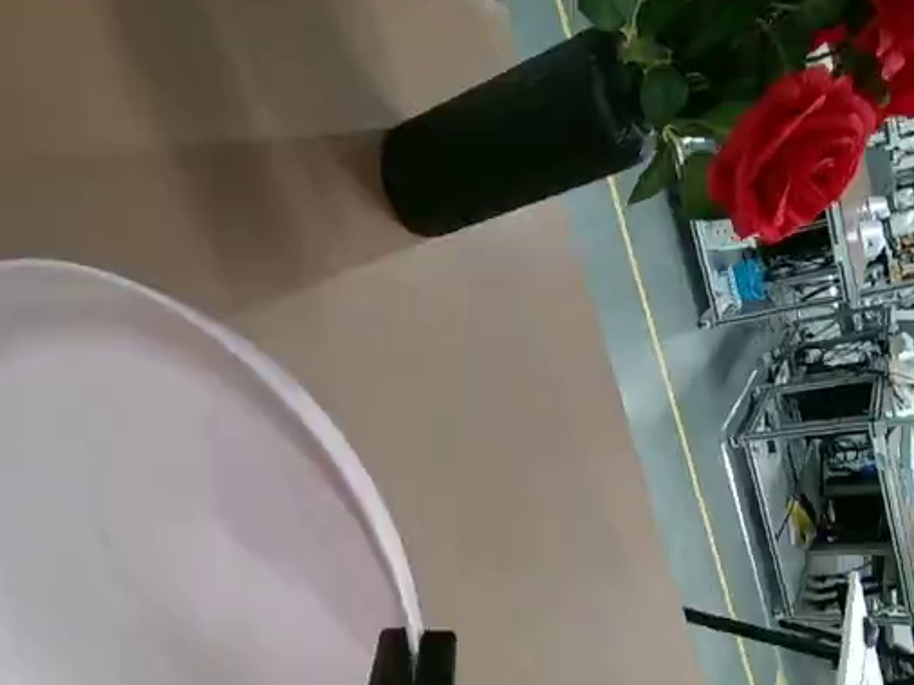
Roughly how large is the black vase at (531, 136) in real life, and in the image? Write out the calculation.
Physical size ≈ 20.1 cm
Endpoints: (392, 206), (636, 84)
Size in pixels = √((636 − 392)² + (206 − 84)²) = 273 px
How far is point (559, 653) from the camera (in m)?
0.668
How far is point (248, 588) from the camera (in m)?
0.181
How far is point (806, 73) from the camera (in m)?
0.381
